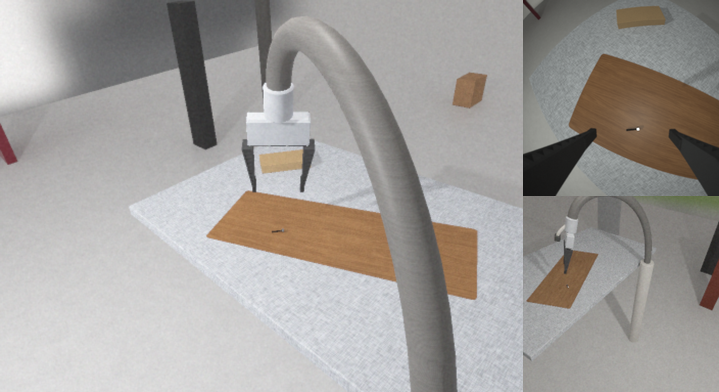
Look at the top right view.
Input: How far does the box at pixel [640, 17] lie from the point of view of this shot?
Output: Looks like 0.270m.
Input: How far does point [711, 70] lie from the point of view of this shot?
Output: Looks like 0.232m.
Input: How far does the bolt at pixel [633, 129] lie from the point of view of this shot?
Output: Looks like 0.237m.
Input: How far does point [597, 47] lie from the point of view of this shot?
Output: Looks like 0.300m.
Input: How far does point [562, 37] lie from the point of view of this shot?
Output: Looks like 1.342m.
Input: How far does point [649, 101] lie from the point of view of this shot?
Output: Looks like 0.248m.
